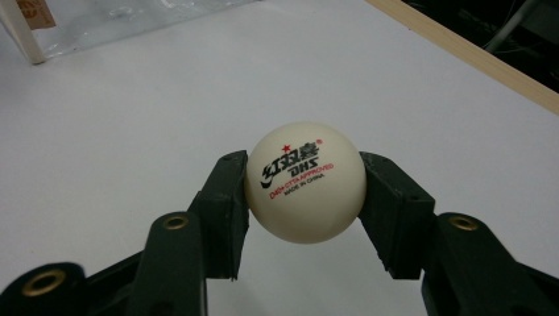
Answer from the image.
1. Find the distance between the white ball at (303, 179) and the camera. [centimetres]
7.6cm
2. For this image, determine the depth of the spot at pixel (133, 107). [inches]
9.0in
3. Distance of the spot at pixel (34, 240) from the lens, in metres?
0.163m
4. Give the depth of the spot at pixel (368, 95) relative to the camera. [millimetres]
270mm
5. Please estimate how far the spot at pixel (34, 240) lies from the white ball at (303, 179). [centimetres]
17.6cm
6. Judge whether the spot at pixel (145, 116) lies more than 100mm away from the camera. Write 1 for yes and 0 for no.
1
